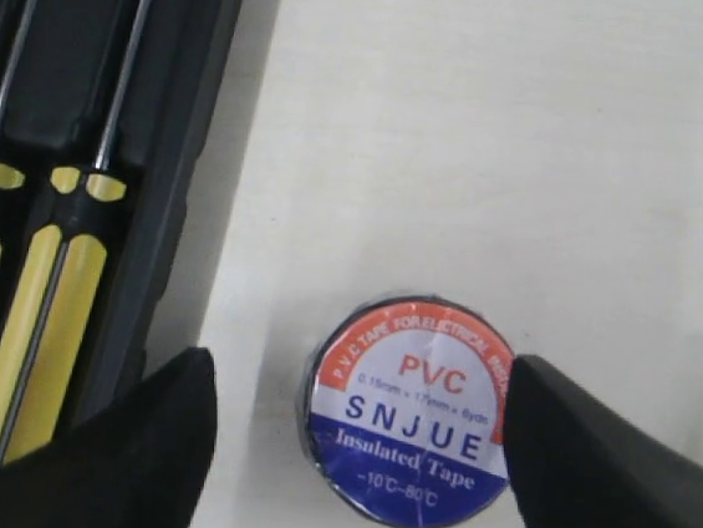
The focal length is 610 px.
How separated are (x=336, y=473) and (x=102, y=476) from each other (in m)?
0.07

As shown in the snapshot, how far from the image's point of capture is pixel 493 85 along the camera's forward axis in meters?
0.18

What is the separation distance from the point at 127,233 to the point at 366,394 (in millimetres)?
68

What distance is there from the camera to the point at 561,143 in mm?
175

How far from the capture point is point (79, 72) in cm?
14.4

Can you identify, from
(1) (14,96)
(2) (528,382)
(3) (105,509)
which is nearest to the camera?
(3) (105,509)

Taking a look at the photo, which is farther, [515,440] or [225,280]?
[225,280]

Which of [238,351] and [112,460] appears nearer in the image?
[112,460]

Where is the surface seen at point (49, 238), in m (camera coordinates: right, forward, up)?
(-0.069, 0.139, 0.006)

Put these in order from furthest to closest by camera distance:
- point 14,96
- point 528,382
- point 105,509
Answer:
point 14,96, point 528,382, point 105,509

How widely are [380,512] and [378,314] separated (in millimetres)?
43

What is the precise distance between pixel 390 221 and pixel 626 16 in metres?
0.09

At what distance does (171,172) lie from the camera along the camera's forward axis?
144 millimetres

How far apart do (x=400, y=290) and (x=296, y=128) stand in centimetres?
5.4

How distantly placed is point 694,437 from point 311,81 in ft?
0.47

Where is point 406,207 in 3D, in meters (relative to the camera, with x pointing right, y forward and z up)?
(0.015, 0.171, 0.016)

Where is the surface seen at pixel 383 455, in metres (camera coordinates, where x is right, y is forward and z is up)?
(0.007, 0.140, -0.043)

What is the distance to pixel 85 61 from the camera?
0.14 meters

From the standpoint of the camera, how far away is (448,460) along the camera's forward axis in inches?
5.52

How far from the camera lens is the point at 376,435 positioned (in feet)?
0.46

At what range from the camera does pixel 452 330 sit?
0.15 metres

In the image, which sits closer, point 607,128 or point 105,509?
point 105,509

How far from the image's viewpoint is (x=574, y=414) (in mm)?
93
